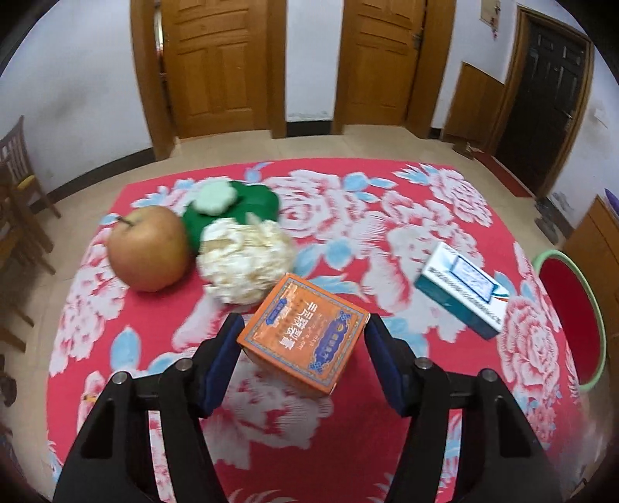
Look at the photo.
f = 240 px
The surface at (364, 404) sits 0.13 metres from the camera.
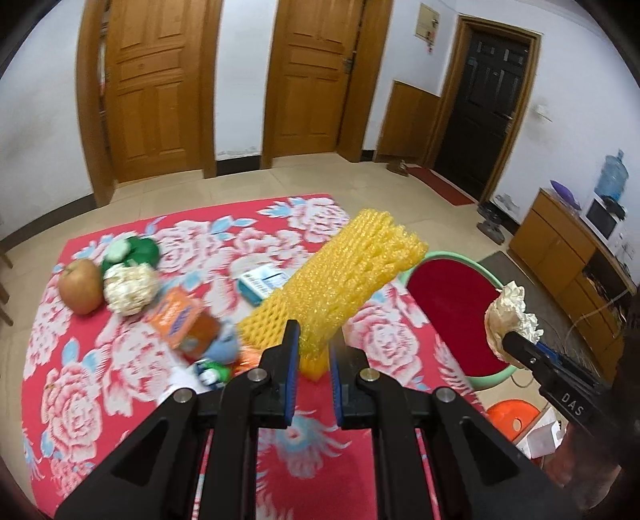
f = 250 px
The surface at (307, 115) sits 1.90 metres from the camera.
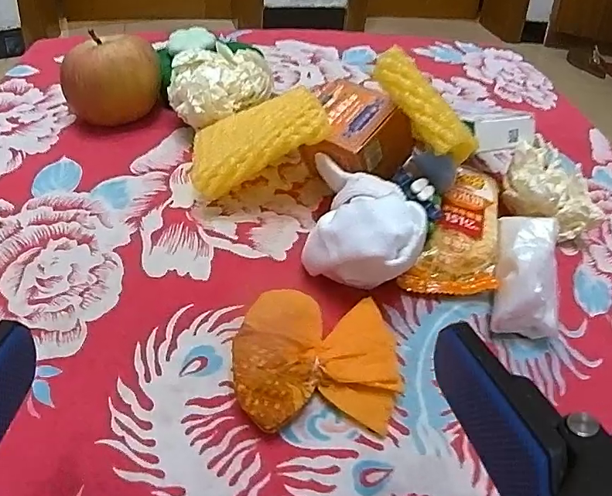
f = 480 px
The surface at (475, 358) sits 0.10 metres from the camera.
